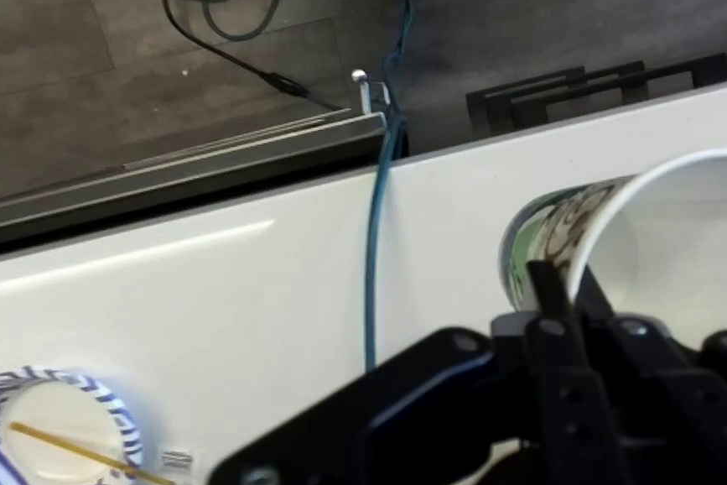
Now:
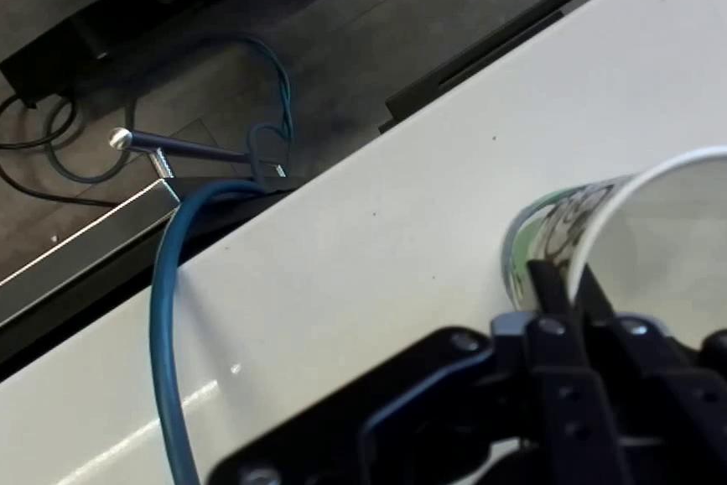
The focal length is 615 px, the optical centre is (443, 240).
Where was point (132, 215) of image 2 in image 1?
[358, 125]
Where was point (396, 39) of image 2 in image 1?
[508, 9]
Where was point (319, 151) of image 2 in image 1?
[415, 78]
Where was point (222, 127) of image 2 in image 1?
[345, 31]
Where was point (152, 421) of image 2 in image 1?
[347, 238]
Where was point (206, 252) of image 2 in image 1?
[405, 164]
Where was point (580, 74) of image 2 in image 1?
[627, 142]
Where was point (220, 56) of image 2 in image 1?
out of view
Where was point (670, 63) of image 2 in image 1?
[677, 152]
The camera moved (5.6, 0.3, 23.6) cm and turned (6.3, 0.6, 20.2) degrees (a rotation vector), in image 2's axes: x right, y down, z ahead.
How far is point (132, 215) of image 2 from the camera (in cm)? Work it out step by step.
In image 1: (358, 125)
Lens distortion: small
Without the rotation = (358, 125) rotated by (-6.3, -0.6, -20.2) degrees = (330, 229)
Parallax in x = 330 − 132 = 198 px
Pixels from centre = 330 − 443 = -113 px
Depth = (focal length × move right − pixels from centre × move ahead) / parallax = (615 × 5.6 − (-113) × 23.6) / 198 = (3444 − (-2666.8)) / 198 = 6110.8 / 198 = 30.9 cm
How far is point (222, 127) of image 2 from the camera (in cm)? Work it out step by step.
In image 1: (345, 31)
Lens distortion: small
Without the rotation = (345, 31) rotated by (-6.3, -0.6, -20.2) degrees = (288, 148)
Parallax in x = 288 − 222 = 66 px
Pixels from centre = 288 − 443 = -155 px
Depth = (focal length × move right − pixels from centre × move ahead) / parallax = (615 × 5.6 − (-155) × 23.6) / 66 = (3444 − (-3658)) / 66 = 7102 / 66 = 107.6 cm
